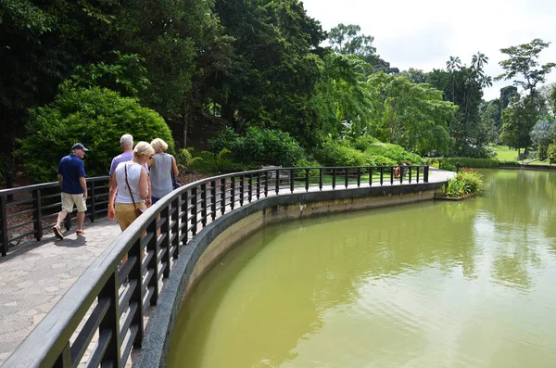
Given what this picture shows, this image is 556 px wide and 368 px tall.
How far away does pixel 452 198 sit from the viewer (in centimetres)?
2181

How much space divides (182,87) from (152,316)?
16275 millimetres

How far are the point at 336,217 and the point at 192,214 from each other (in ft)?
28.3

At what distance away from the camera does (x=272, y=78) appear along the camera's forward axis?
26078 millimetres

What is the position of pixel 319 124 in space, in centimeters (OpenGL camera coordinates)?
(242, 348, -2664)

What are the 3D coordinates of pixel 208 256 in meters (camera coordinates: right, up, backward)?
(-1.35, -1.41, -8.86)

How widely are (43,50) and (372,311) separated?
550 inches

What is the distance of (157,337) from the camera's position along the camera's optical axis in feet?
12.5

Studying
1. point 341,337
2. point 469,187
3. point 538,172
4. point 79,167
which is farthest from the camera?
point 538,172

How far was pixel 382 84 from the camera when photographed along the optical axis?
4297 centimetres

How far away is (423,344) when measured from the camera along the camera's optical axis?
19.9ft

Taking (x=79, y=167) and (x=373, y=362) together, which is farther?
(x=79, y=167)

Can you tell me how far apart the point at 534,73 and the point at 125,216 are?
79.0 meters

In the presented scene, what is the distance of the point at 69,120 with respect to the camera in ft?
35.8

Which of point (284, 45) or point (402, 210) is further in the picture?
point (284, 45)

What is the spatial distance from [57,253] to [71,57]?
1130cm

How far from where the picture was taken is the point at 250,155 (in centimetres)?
2134

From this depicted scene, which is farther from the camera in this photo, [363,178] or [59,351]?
[363,178]

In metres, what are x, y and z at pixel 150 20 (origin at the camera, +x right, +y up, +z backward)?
(-5.17, 6.62, -18.44)

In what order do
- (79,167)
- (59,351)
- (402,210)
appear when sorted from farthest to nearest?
(402,210)
(79,167)
(59,351)

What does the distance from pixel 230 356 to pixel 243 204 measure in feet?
22.5

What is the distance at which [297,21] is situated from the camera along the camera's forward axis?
2902 cm

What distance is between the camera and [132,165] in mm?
5453
